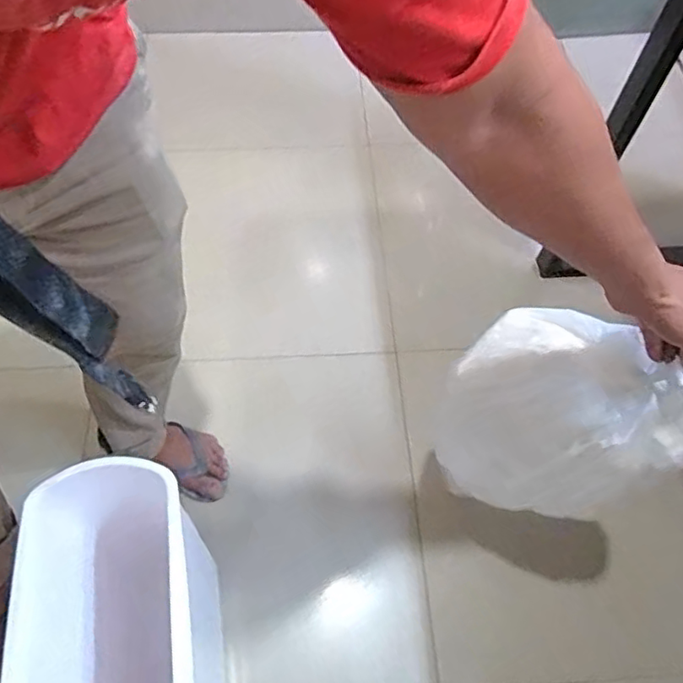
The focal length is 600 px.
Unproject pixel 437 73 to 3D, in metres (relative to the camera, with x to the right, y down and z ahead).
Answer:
(0.049, -0.136, 0.304)

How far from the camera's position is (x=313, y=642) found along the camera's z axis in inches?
37.27

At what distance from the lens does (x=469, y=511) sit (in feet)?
3.39

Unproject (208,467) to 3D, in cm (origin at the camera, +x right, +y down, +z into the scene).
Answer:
(-23.3, 22.1, 105.1)

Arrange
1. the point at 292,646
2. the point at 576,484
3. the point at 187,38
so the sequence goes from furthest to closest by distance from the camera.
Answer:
1. the point at 187,38
2. the point at 292,646
3. the point at 576,484

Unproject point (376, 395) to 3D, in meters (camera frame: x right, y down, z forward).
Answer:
(0.065, 0.103, 1.142)

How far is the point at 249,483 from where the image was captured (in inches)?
41.45

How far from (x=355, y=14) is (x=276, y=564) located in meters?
0.89

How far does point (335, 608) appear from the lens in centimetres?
97.1

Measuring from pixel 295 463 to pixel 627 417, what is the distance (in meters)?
0.60

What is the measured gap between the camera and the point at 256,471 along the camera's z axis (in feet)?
3.49

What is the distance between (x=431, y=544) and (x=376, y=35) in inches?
34.96

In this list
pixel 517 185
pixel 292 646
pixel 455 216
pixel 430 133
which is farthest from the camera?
pixel 455 216

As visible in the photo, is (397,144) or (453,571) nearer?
(453,571)

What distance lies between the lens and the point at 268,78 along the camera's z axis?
137.2cm

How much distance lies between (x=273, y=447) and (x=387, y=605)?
0.33m

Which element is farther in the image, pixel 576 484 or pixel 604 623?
pixel 604 623

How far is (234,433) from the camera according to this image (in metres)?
1.08

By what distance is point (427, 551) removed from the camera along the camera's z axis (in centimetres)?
101.3

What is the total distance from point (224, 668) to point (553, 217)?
823mm

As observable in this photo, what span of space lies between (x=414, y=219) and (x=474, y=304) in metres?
0.28

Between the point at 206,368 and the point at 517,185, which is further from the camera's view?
the point at 206,368

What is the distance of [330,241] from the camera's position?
1331 mm
